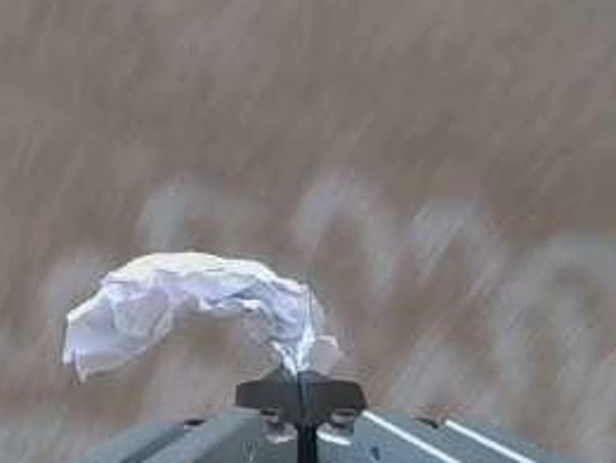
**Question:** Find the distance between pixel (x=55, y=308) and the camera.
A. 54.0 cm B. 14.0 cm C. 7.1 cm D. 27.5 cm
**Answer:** D

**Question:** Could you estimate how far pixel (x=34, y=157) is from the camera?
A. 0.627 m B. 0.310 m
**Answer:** B

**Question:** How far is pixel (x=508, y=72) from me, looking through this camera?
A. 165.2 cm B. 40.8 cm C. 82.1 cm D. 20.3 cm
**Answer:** B

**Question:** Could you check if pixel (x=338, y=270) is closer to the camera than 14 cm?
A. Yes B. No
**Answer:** B

